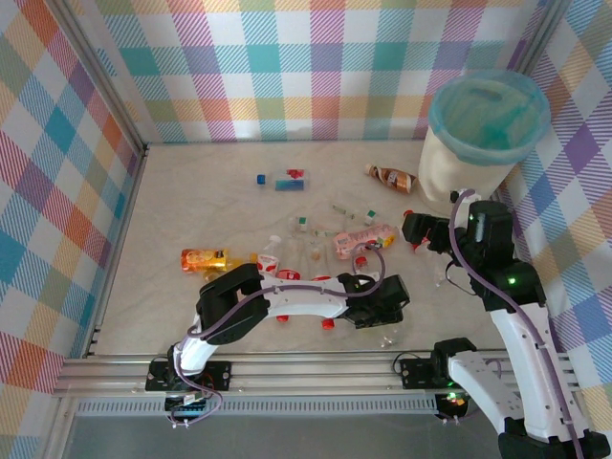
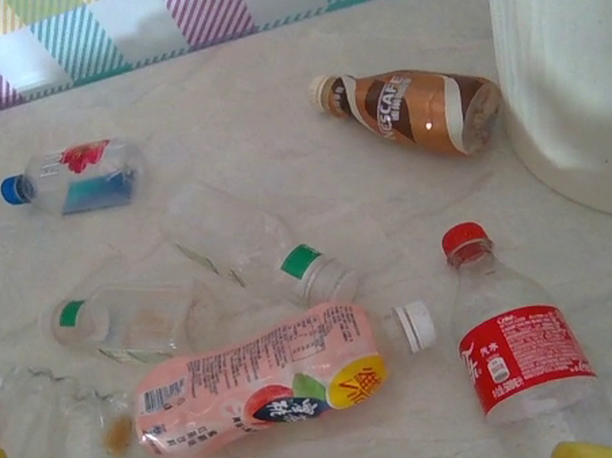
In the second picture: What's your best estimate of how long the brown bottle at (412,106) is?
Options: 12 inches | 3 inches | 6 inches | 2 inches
6 inches

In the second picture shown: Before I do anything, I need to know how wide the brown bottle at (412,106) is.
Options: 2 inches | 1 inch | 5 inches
2 inches

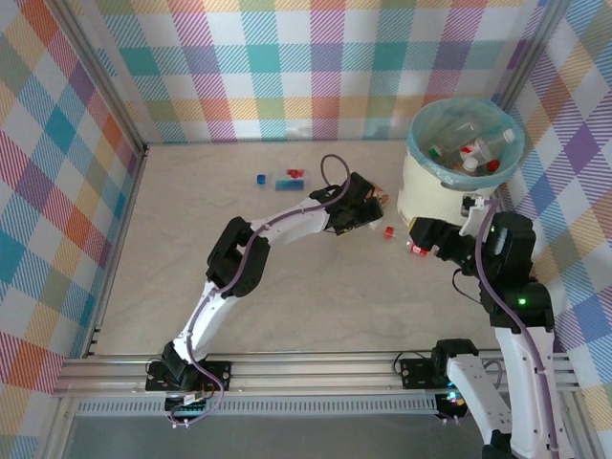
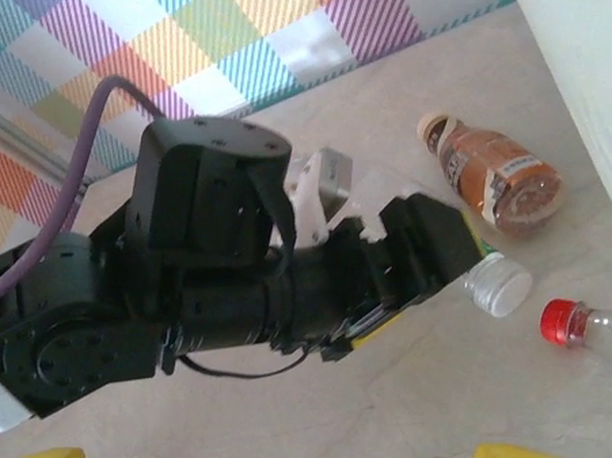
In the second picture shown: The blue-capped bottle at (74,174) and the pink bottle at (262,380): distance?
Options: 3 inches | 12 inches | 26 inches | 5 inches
12 inches

